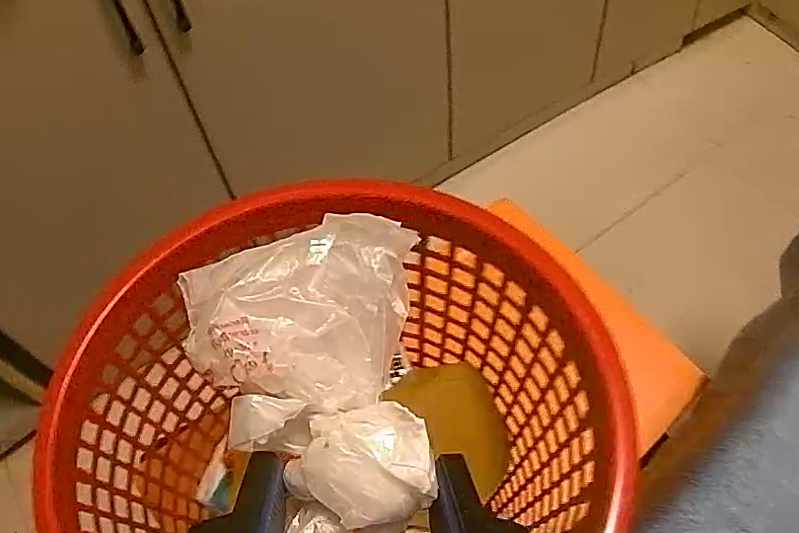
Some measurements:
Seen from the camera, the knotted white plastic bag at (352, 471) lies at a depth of 10 centimetres.
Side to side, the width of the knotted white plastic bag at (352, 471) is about 3 centimetres.
